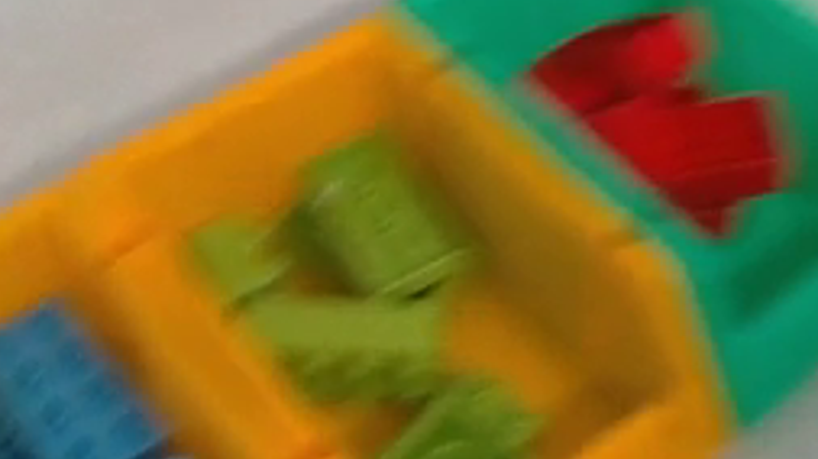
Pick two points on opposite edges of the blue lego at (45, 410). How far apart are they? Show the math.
Physical size ≈ 3.3 cm
Edge pixels: (12, 436), (107, 365)
Size in the image = sqrt((107 - 12)^2 + (436 - 365)^2) = 119 px
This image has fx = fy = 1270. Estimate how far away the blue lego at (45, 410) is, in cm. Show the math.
Distance from the camera = focal length * physical size / size in the image = 1270 * 3.3 / 119 = 35.2 cm
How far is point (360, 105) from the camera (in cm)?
44.5
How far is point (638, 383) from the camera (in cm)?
40.5
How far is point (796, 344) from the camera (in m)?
0.41
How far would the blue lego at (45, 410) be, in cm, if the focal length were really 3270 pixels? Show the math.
Distance from the camera = focal length * physical size / size in the image = 3270 * 3.3 / 119 = 90.7 cm
